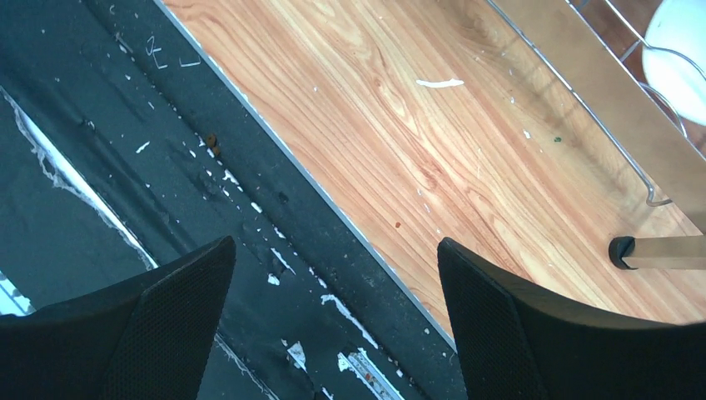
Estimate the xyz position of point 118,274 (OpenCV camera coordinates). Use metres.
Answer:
(-0.121, 0.040, 0.186)

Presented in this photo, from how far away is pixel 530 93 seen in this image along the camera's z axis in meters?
0.255

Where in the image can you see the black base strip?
(166,167)

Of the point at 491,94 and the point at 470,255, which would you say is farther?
the point at 491,94

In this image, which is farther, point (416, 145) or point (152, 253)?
point (416, 145)

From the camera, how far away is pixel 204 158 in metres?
0.206

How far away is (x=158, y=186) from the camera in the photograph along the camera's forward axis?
0.652 ft

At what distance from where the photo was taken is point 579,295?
0.791 feet

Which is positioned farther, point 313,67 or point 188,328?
point 313,67

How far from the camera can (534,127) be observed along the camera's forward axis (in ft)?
0.828

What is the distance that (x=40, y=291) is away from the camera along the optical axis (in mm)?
178

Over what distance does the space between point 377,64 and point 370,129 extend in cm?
4.5

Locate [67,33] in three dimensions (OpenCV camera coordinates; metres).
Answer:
(-0.159, -0.092, 0.200)

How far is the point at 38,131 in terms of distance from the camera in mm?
188

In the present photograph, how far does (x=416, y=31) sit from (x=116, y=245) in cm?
22.6

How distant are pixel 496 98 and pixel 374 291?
0.515ft

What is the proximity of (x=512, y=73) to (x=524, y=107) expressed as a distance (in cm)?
2.6

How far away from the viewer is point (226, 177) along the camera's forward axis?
207 millimetres
